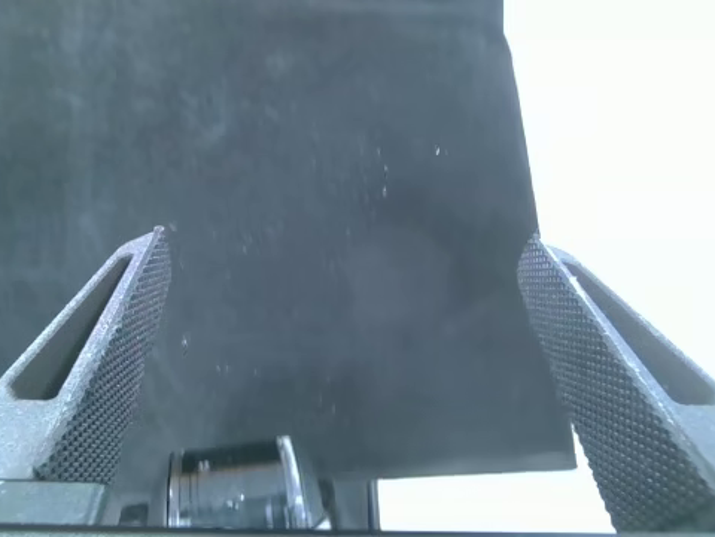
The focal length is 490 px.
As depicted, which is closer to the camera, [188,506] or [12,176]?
[188,506]

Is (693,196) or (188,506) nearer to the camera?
(188,506)

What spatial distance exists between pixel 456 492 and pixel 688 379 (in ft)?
0.930

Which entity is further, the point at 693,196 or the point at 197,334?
the point at 693,196

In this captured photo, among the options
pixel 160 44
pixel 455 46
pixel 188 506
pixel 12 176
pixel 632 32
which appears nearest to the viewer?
pixel 188 506

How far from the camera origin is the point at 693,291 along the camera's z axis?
0.404m

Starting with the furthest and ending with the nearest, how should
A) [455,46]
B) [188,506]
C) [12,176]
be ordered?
1. [455,46]
2. [12,176]
3. [188,506]

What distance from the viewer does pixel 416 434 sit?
0.338 metres

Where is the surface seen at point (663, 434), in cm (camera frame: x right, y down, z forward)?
(4.9, 2.7, 8.2)

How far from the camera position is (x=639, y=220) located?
407 millimetres

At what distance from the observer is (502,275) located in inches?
14.72

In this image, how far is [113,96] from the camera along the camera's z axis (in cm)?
33.8

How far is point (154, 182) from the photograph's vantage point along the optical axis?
1.091 feet

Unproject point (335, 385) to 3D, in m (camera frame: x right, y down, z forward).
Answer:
(-0.016, 0.081, 0.333)

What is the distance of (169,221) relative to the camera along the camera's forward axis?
329 millimetres

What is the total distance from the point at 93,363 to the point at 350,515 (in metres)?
0.283

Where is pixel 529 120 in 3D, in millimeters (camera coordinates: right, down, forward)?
(137, -119, 404)

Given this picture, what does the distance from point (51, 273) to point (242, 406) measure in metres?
0.157

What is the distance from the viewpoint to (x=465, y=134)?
0.390 metres

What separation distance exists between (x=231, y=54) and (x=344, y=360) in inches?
9.65

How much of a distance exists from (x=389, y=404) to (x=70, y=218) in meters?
0.256

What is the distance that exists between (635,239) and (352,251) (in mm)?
227

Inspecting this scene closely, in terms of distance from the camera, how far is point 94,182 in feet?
1.062
